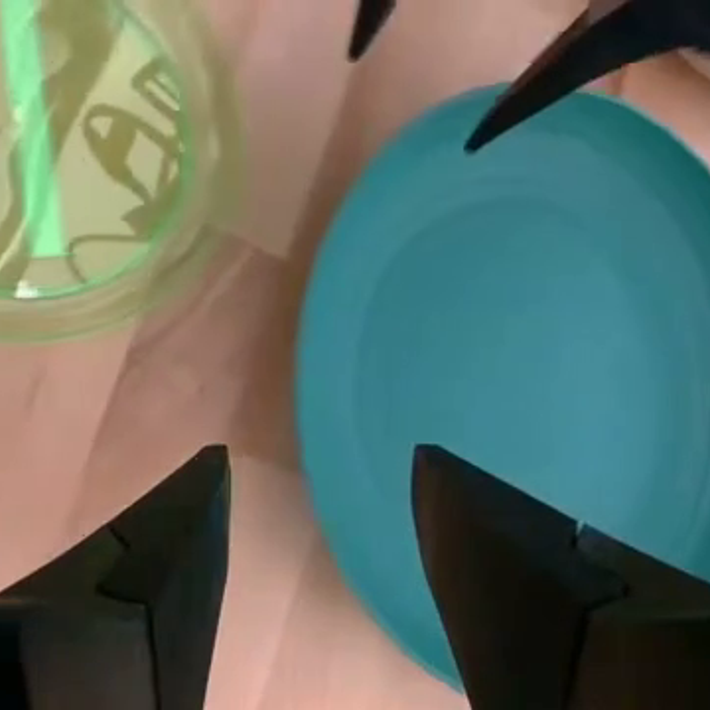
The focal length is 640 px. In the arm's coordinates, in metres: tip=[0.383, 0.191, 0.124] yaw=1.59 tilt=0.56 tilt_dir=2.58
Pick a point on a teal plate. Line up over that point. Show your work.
Teal plate: pixel (543, 328)
Spot straight below the gripper: (181, 444)
Offset right in the image: about 0.167 m
Offset up in the image: about 0.051 m
Image right, in the arm's axes = (cos(yaw), sin(yaw)) = (cos(1.59), sin(1.59)) = (-0.019, 1.000)
Image up, in the arm's axes = (-sin(yaw), cos(yaw)) = (-1.000, -0.019)
Move = offset right * image right + offset up * image up = 0.167 * (-0.019, 1.000) + 0.051 * (-1.000, -0.019) = (-0.054, 0.166) m
Target = tip + move = (0.383, 0.191) + (-0.054, 0.166) = (0.329, 0.357) m
Distance to move = sqrt((-0.054)^2 + 0.166^2) = 0.175 m
Lined up before the move (within 0.02 m)? 0.175 >= 0.02, so no
